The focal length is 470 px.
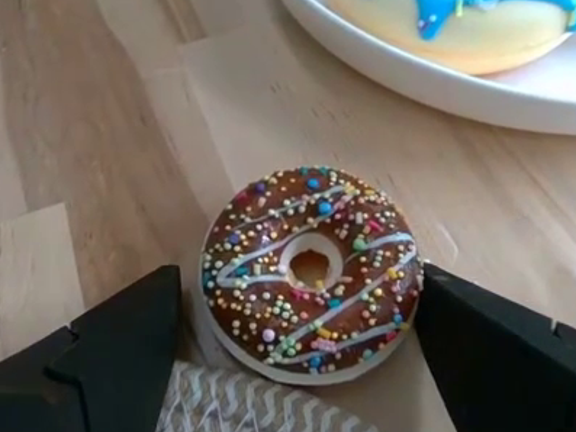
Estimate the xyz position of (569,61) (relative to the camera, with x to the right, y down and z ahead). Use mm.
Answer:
(84, -47, 145)

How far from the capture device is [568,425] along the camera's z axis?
6.4 cm

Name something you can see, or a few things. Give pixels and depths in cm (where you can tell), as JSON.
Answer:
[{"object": "white round plate", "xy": [540, 79], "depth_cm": 14.0}, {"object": "small brown sprinkled ring donut", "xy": [311, 267]}]

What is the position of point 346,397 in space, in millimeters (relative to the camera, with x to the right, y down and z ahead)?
(12, 38, 99)

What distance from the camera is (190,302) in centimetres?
11.0

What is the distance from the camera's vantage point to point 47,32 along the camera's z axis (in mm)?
155

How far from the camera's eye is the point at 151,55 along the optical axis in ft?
0.495

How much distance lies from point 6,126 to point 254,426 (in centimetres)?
11.3

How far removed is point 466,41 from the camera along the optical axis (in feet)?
0.415

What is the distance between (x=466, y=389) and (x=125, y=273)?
7.9 centimetres

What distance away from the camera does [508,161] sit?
0.133 meters

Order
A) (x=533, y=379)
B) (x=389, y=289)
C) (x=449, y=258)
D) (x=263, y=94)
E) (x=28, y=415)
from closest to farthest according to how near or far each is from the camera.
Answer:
(x=28, y=415) → (x=533, y=379) → (x=389, y=289) → (x=449, y=258) → (x=263, y=94)

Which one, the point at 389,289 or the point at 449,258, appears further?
the point at 449,258

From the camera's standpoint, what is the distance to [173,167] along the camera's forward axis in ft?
0.426

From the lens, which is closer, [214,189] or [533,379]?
[533,379]

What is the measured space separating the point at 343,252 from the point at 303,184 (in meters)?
0.018

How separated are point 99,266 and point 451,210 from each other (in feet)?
0.299

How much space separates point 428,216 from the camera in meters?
0.124
